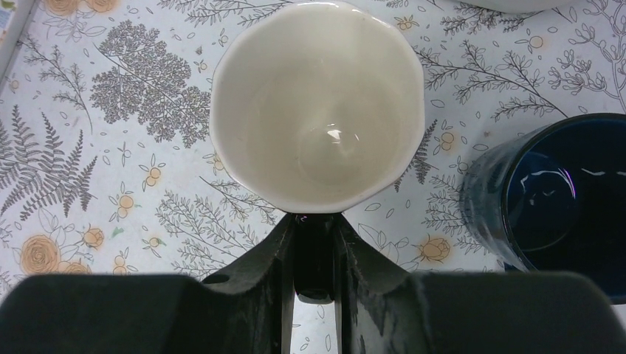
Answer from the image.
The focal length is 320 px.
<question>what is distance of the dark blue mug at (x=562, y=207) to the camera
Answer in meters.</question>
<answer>About 0.221 m.</answer>
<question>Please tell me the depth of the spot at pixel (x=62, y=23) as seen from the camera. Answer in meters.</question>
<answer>About 0.286 m.</answer>
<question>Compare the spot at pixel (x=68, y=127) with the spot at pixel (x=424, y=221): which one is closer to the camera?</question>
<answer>The spot at pixel (x=424, y=221).</answer>
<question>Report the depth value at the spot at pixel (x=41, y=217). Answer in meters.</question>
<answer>About 0.284 m.</answer>
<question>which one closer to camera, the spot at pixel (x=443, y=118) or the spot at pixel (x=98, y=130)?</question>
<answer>The spot at pixel (x=443, y=118).</answer>
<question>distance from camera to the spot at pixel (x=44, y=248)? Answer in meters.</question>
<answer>About 0.283 m.</answer>
